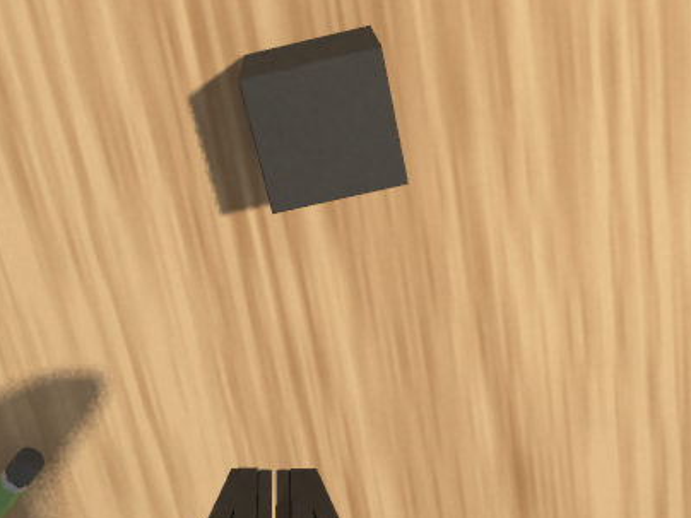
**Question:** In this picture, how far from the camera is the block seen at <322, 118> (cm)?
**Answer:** 21.0 cm

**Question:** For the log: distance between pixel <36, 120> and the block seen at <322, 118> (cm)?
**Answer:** 8.1 cm

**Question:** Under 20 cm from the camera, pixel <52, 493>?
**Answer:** No

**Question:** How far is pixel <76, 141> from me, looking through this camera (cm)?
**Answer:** 24.2 cm

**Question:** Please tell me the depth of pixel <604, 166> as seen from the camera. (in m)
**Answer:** 0.253 m

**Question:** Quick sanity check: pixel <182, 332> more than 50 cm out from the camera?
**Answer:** No

